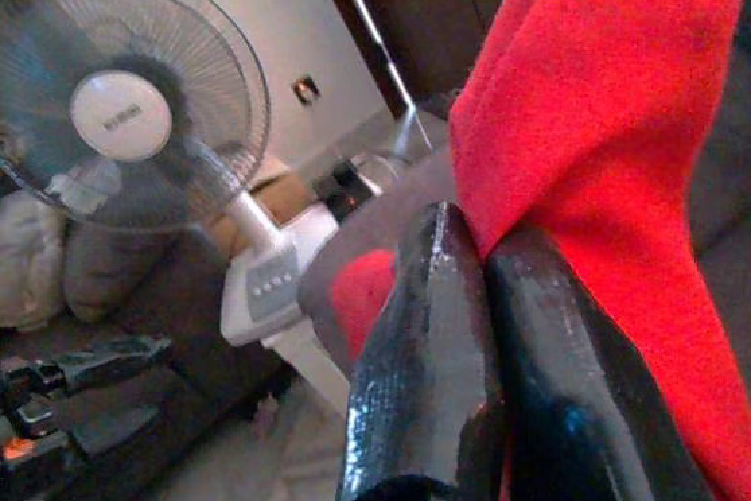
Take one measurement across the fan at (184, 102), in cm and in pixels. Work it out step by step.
Physical size ≈ 34.5 cm
Opposite edges: (94, 224), (239, 30)
Apparent size = sqrt((239 - 94)^2 + (224 - 30)^2) = 242 px
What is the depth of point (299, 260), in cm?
102.2
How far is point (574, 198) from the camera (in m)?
0.089
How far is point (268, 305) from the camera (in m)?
0.969
